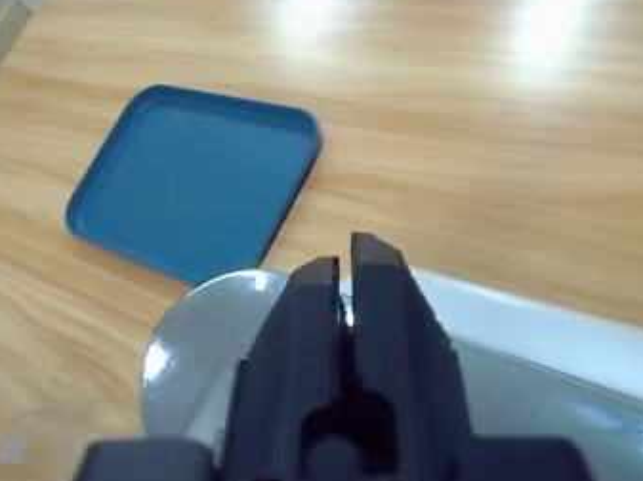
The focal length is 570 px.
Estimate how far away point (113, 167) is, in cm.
52.4
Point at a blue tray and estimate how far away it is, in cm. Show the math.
Pixel: (191, 184)
Opposite edges: (149, 265), (233, 98)
Apparent span = sqrt((233 - 149)**2 + (265 - 98)**2) = 187 px
Actual span ~ 16.0 cm
Distance = focal length * actual span / apparent span = 570 * 16.0 / 187 = 48.8 cm
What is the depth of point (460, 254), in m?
0.36
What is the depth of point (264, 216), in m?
0.43
